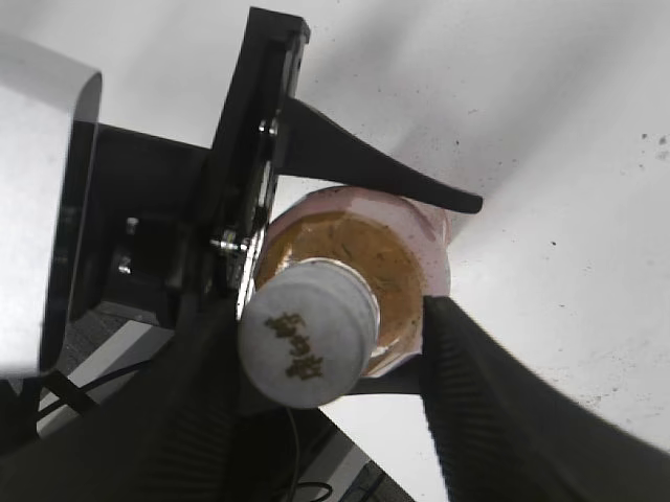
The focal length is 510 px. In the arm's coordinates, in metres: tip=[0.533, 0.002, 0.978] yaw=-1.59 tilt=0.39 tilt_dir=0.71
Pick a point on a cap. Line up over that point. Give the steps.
Cap: pixel (307, 332)
Spot straight below the gripper: (332, 339)
Gap right in the picture ≈ -0.003 m
Gap up in the picture ≈ 0.005 m
Picture right, in the arm's axes = (cos(yaw), sin(yaw)) = (cos(-1.59), sin(-1.59)) = (-0.019, -1.000)
Picture up, in the arm's axes = (-sin(yaw), cos(yaw)) = (1.000, -0.019)
Move = gap right × picture right + gap up × picture up = -0.003 × (-0.019, -1.000) + 0.005 × (1.000, -0.019) = (0.005, 0.003) m
New position = tip + move = (0.533, 0.002) + (0.005, 0.003) = (0.538, 0.005) m
Length of the move = √(0.005² + 0.003²) = 0.006 m
Lined up before moving (within 0.02 m)? 0.006 < 0.02, so yes
